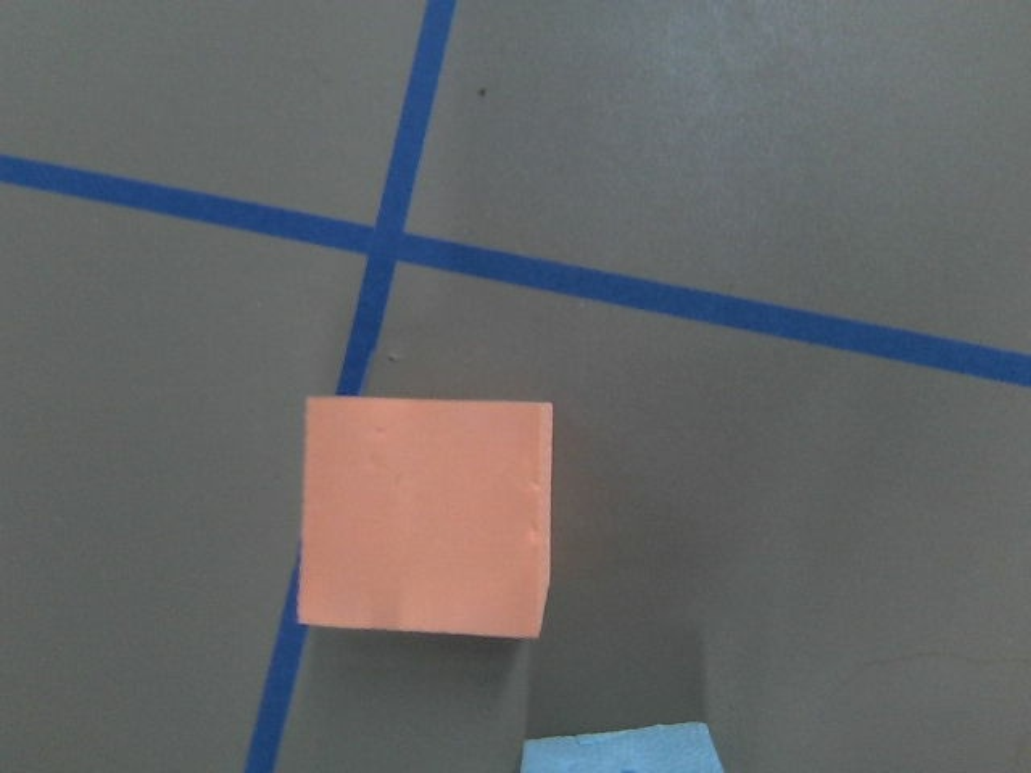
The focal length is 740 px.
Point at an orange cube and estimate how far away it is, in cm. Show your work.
Position in the image: (427, 491)
Edges: (303, 512), (548, 521)
Span in the image = sqrt((548 - 303)^2 + (521 - 512)^2) = 245 px
True span: about 6.5 cm
Depth = focal length * true span / span in the image = 740 * 6.5 / 245 = 19.6 cm
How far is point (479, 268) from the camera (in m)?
0.25
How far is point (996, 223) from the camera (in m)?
0.23
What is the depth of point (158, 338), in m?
0.26
